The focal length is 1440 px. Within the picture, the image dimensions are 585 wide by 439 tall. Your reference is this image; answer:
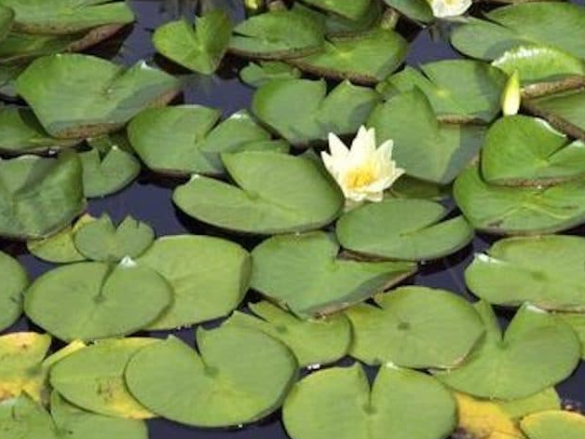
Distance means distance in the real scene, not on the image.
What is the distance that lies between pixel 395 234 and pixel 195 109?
0.63 meters

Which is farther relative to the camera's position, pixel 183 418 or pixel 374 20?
pixel 374 20

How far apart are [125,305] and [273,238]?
35 centimetres

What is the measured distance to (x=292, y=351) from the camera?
274cm

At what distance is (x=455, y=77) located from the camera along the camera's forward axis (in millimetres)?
3414

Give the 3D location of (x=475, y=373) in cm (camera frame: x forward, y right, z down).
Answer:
(270, 34, 29)

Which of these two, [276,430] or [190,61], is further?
[190,61]

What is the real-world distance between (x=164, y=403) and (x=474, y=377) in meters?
0.57

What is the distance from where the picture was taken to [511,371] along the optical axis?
2.70 meters

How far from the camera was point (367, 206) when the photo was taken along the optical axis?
120 inches

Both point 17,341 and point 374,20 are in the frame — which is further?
point 374,20

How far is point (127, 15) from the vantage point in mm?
3655

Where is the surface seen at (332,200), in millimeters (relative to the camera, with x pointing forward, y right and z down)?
(3035, 83, -39)

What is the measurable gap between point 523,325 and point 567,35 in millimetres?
1049

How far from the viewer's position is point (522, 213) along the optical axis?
3045mm

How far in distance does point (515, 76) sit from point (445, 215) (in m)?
0.37

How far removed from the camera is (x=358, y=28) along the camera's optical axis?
141 inches

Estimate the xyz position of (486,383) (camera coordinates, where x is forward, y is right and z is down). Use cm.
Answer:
(268, 36, 30)

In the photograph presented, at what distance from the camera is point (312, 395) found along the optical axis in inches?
105

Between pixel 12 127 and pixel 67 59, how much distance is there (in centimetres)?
23

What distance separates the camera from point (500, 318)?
2866 millimetres
